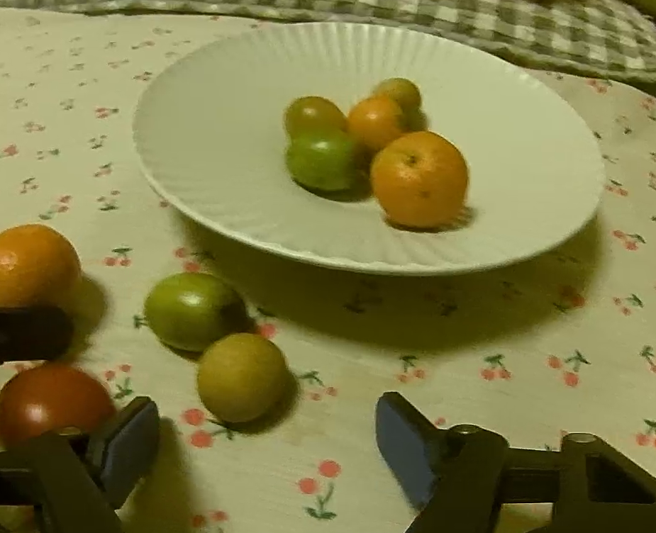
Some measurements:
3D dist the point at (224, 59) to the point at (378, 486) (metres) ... 0.225
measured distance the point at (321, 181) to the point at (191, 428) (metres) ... 0.118
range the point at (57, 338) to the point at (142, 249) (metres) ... 0.060
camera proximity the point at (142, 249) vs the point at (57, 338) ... point at (57, 338)
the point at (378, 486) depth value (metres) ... 0.146
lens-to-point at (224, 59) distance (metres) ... 0.267
